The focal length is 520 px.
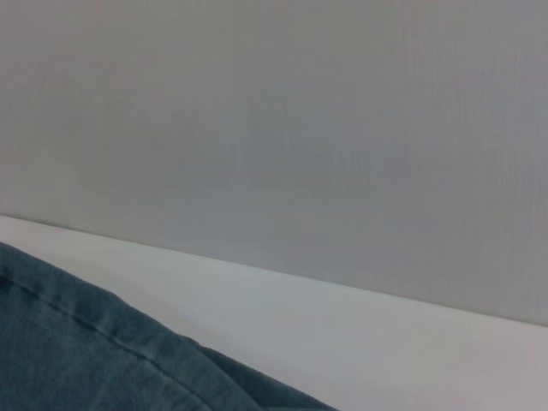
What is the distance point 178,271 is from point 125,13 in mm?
242

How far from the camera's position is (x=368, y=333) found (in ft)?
1.267

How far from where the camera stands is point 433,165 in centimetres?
34.3

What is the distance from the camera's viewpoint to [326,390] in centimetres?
34.5

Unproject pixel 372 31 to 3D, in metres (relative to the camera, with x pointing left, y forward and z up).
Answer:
(-0.057, 0.320, 0.108)

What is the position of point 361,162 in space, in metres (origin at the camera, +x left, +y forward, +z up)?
(-0.059, 0.370, 0.032)

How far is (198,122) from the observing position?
1.432 ft

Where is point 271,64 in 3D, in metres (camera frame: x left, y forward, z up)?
(0.006, 0.370, 0.101)

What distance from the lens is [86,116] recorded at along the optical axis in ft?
1.668

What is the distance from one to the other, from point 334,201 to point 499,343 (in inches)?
5.96

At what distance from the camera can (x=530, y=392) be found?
31.5cm

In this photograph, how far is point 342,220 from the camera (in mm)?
407

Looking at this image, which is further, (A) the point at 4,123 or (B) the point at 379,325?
(A) the point at 4,123

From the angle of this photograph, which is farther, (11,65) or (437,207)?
(11,65)

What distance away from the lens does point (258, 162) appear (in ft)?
1.387

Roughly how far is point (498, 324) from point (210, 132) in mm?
266

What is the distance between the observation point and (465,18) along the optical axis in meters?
0.289

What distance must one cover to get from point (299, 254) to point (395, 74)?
187 mm

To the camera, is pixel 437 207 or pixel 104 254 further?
pixel 104 254

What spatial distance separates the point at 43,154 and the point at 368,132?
398 millimetres

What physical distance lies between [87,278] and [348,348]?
0.974 ft
